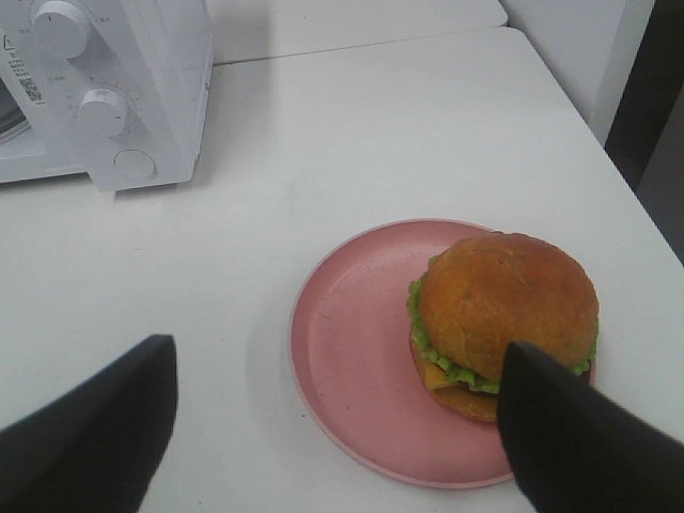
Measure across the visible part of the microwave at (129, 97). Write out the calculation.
True size ≈ 20.3 cm
Edge pixels: (11, 97), (207, 97)
Apparent size = 207 − 11 = 196 px
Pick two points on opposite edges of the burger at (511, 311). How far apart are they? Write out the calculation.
True size ≈ 11.7 cm
Edge pixels: (415, 363), (585, 273)
Apparent size = √((585 − 415)² + (363 − 273)²) = 192 px
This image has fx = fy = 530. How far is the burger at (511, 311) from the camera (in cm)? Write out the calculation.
Distance = focal length × true size / apparent size = 530 × 11.7 / 192 = 32.3 cm
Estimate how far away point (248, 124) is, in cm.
60.1
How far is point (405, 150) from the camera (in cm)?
54.3
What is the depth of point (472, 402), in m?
0.333
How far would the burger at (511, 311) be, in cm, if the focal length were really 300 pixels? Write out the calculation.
Distance = focal length × true size / apparent size = 300 × 11.7 / 192 = 18.3 cm
